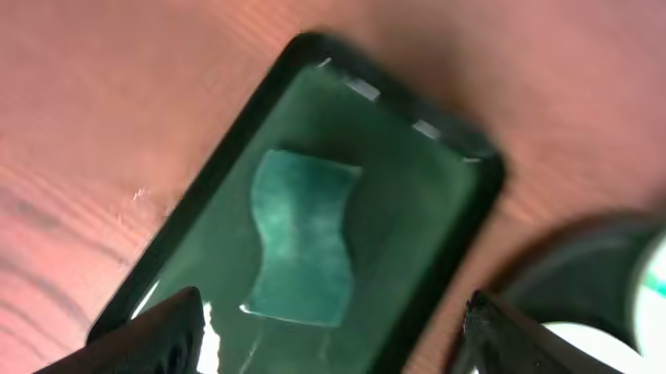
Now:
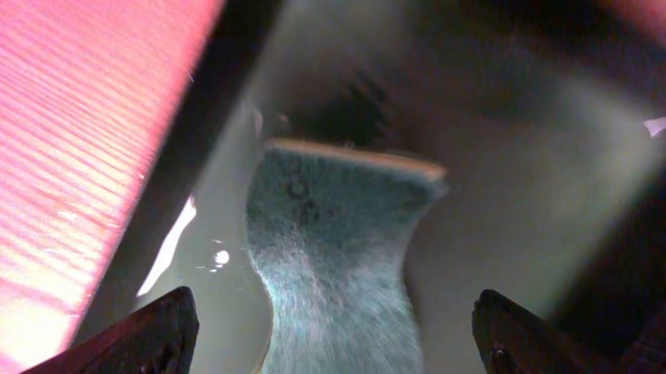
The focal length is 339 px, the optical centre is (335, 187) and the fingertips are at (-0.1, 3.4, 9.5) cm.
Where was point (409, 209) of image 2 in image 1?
[341, 184]
